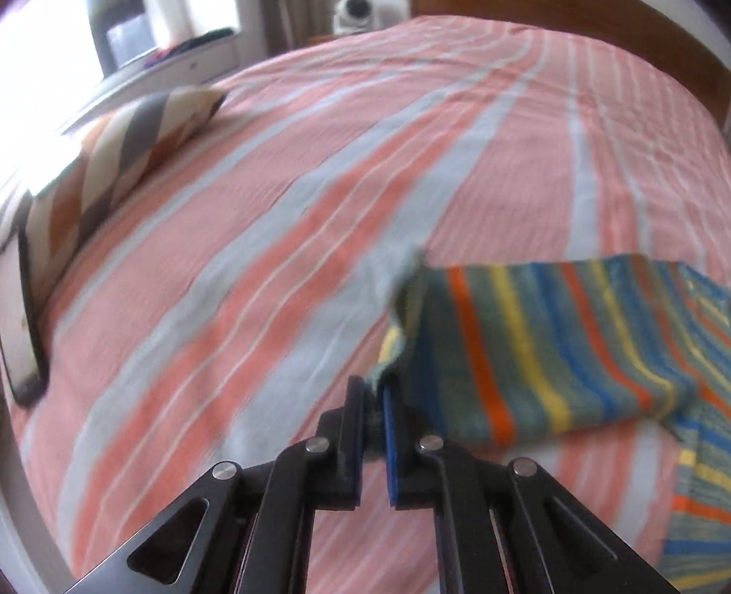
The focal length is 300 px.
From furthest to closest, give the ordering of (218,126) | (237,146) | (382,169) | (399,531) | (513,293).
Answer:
(218,126) > (237,146) > (382,169) > (513,293) > (399,531)

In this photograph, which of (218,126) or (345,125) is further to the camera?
(218,126)

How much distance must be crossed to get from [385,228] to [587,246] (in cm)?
15.1

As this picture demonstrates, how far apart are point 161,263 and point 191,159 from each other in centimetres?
16.5

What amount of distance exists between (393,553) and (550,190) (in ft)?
0.89

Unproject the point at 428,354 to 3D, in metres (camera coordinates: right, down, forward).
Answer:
(0.029, 0.026, 0.137)

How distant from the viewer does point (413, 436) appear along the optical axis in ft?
0.25

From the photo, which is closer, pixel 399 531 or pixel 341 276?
pixel 399 531

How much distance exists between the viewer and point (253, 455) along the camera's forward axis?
11.7cm

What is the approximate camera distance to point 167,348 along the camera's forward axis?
14.5cm

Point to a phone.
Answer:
[19,321]

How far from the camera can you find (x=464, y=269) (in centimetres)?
16.6

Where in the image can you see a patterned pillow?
(124, 160)

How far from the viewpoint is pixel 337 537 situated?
0.10m

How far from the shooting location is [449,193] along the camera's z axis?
0.20 m

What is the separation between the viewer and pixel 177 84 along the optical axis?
114.8 cm

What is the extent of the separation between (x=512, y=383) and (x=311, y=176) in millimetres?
200

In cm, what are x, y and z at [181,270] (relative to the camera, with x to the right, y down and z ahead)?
(-12.5, -1.9, 17.7)

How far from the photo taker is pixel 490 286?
0.519 feet
